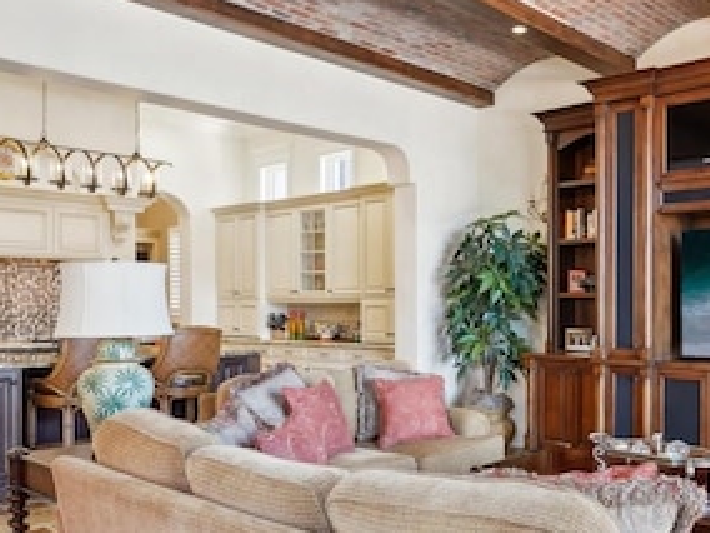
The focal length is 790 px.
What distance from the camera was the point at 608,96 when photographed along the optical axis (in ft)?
17.7

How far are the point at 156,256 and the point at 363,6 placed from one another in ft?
23.9

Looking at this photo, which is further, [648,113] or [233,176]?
[233,176]

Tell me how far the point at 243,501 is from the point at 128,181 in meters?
7.29

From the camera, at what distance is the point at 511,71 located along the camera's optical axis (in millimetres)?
6701

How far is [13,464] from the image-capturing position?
337cm

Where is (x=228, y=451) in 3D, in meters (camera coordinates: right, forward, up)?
(-0.32, 2.19, -0.49)

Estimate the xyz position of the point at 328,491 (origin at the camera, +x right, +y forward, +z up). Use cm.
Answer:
(-5, 180, -51)

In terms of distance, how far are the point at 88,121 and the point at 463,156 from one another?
397 centimetres

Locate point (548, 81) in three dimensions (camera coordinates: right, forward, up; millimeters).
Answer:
(1642, 6539, 1563)

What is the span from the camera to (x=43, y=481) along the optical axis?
10.6 ft

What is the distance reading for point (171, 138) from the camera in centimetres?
1034

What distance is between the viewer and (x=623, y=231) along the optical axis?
528cm

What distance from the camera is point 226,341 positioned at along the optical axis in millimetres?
10059

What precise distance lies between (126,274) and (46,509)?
269cm

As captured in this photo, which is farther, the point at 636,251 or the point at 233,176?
the point at 233,176

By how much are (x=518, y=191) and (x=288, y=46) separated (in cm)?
226

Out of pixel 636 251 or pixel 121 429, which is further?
pixel 636 251

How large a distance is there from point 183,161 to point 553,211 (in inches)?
228

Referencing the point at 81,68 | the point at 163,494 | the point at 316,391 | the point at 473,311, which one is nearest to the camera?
the point at 163,494

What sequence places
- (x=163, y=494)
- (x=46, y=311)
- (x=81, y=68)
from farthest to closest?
(x=46, y=311), (x=81, y=68), (x=163, y=494)

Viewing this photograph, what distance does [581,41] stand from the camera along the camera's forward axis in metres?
5.35

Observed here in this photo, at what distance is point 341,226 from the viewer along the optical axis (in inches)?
335
